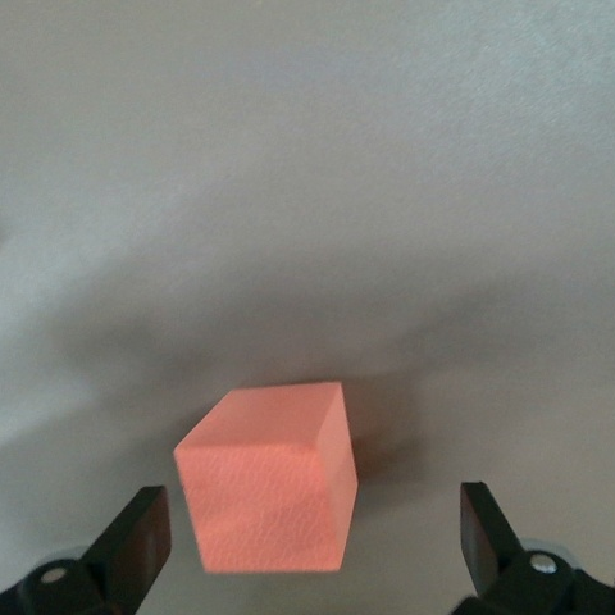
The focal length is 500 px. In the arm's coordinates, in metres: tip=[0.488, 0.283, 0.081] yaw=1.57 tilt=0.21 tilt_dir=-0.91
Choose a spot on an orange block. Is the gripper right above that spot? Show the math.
Orange block: pixel (269, 479)
Spot straight below the gripper: (354, 387)
Error right in the image ≈ -0.025 m
Error up in the image ≈ -0.015 m
Image right, in the arm's axes = (cos(yaw), sin(yaw)) = (cos(1.57), sin(1.57)) = (0.001, 1.000)
Image up, in the arm's axes = (-sin(yaw), cos(yaw)) = (-1.000, 0.001)
Move = error right * image right + error up * image up = -0.025 * (0.001, 1.000) + (-0.015) * (-1.000, 0.001) = (0.015, -0.025) m
Goal = tip + move = (0.488, 0.283) + (0.015, -0.025) = (0.503, 0.258) m
Distance to move = sqrt(0.015^2 + (-0.025)^2) = 0.029 m
Lined up (within 0.02 m)? 0.029 >= 0.02, so no
